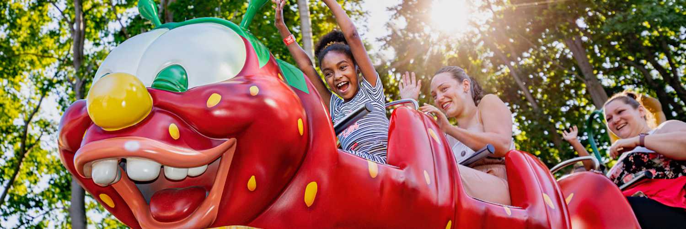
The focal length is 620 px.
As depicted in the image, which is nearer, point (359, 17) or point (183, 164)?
point (183, 164)

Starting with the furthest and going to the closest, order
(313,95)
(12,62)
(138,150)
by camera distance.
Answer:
(12,62), (313,95), (138,150)

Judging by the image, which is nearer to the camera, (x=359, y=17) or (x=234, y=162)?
(x=234, y=162)

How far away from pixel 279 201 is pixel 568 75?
39.2 ft

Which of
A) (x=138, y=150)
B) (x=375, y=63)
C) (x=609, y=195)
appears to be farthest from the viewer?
(x=375, y=63)

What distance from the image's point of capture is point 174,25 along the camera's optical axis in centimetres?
218

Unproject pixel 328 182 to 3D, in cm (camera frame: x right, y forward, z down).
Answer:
(-5, 198, 22)

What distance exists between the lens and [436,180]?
2.18 m

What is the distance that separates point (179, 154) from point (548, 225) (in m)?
1.47

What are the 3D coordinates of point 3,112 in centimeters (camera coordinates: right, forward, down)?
(-806, 1466, -5)

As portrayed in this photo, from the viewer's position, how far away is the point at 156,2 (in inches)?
395

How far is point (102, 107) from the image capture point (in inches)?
65.4

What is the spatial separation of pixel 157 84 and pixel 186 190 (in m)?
0.33

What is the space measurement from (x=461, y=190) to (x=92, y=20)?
1257 cm

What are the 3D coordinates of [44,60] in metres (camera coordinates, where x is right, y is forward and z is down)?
(-7.22, 14.93, -1.31)

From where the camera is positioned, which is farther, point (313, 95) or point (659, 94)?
point (659, 94)

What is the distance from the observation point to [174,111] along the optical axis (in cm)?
177

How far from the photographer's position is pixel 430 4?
1091 centimetres

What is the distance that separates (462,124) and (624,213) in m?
0.84

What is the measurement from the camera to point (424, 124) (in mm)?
2330

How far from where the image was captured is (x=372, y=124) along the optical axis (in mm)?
2594

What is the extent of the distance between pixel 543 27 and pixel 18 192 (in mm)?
12809

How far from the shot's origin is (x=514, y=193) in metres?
2.54
